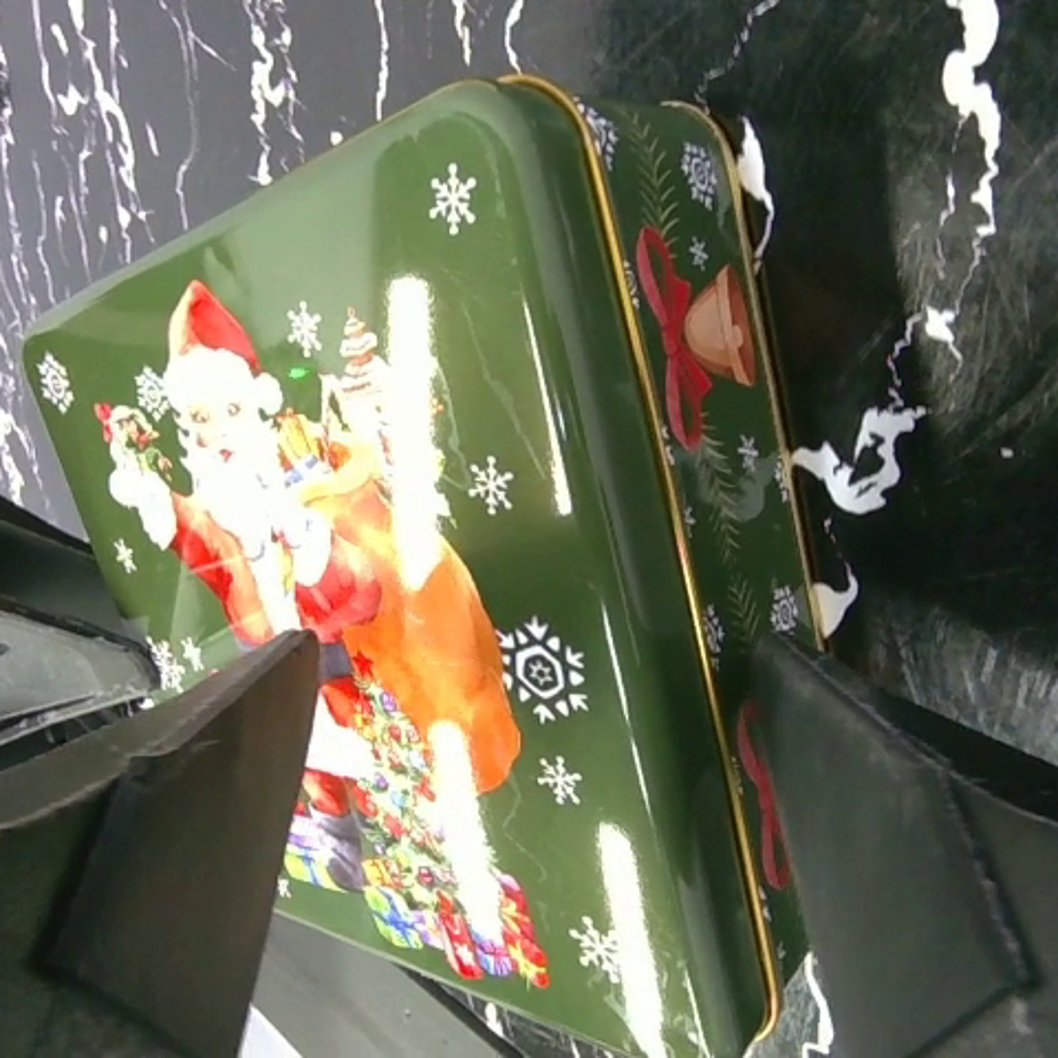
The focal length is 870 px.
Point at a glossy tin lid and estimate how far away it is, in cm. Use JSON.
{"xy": [349, 417], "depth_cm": 15.0}
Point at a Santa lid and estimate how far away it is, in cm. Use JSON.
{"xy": [360, 340], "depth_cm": 14.2}
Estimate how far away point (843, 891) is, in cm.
10.6
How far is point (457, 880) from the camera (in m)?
0.169
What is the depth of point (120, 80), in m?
0.294
